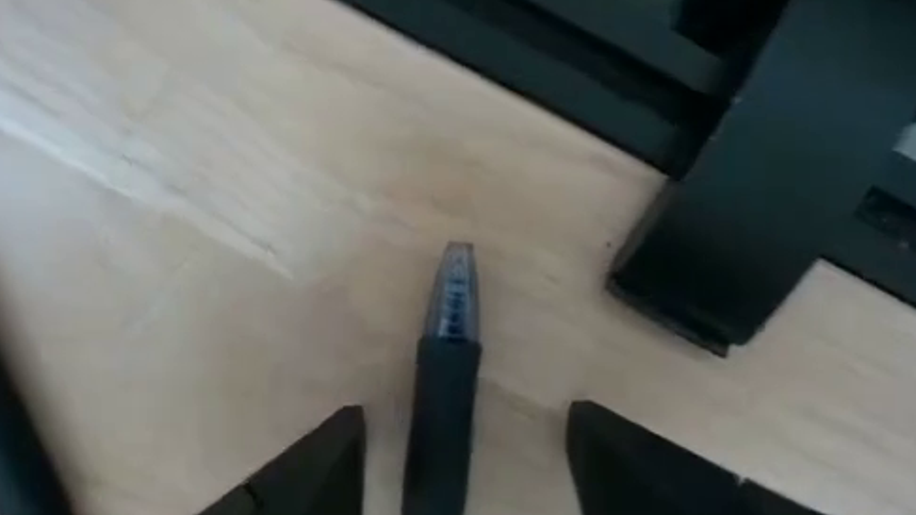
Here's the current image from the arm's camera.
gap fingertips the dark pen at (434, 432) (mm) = 15
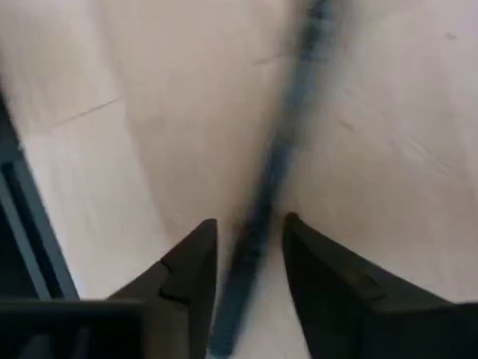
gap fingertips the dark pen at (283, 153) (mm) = 27
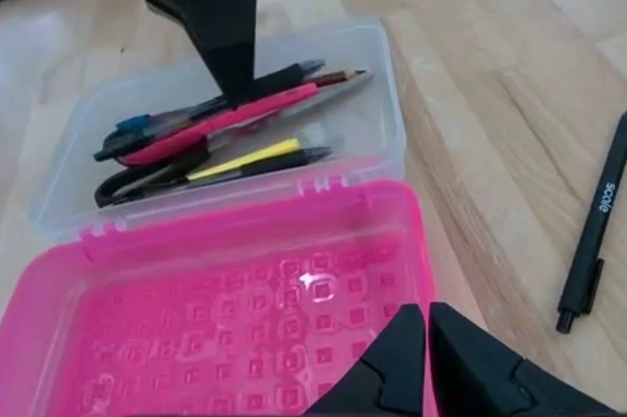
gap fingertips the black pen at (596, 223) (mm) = 152
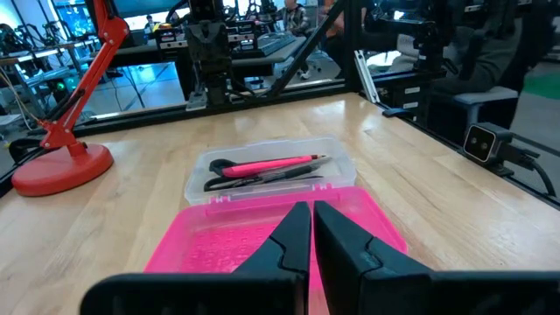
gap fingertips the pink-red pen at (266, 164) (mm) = 299
